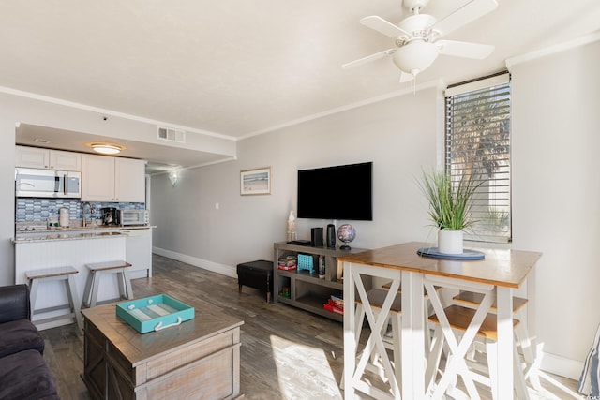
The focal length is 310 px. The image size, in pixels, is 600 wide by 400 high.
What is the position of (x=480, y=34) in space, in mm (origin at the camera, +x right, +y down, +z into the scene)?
(1215, -1117, 2059)

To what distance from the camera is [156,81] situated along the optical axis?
278cm

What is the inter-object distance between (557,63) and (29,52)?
387cm

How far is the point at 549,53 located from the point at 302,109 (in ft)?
7.49

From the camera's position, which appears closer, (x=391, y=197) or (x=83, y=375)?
(x=83, y=375)

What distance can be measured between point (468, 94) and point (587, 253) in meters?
1.57

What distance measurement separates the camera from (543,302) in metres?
2.25

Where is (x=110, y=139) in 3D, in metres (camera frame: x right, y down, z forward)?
(-2.35, -0.75, 3.79)

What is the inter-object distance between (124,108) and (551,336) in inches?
178

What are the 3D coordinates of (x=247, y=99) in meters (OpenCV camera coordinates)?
(-0.57, -1.08, 3.29)

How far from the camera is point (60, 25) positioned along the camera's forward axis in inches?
76.2

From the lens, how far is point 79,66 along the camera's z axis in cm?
248

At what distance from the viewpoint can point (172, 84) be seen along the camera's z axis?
287 cm

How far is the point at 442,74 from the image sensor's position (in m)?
2.72

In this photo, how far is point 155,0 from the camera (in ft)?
5.59

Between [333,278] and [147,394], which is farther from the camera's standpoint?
[333,278]

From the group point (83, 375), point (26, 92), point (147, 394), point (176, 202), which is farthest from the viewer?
point (176, 202)

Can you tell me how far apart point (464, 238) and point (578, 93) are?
52.6 inches

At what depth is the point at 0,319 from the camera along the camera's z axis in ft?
6.46

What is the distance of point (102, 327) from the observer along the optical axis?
1756 mm

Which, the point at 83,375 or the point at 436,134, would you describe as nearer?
the point at 83,375

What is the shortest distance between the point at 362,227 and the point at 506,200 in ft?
4.44

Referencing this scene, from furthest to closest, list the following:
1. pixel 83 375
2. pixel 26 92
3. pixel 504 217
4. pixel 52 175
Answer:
pixel 52 175
pixel 26 92
pixel 504 217
pixel 83 375
